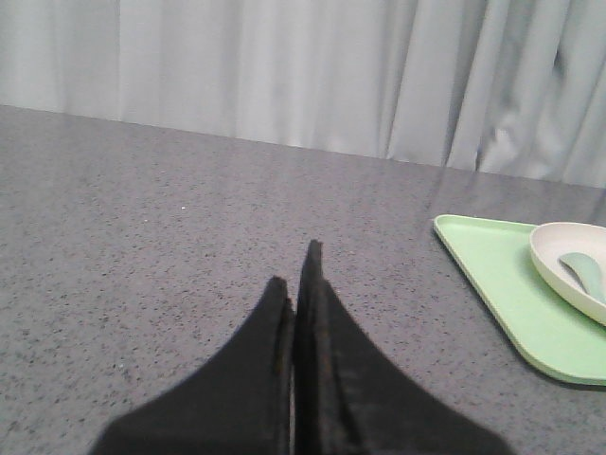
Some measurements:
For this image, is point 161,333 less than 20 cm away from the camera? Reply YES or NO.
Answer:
NO.
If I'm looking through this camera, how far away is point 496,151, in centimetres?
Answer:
Its depth is about 82.5 cm.
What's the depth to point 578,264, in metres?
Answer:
Depth: 0.503 m.
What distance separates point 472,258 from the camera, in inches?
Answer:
The depth is 20.4 in.
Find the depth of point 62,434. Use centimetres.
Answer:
Approximately 25.3 cm.
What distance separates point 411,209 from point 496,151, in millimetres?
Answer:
I get 298 mm.
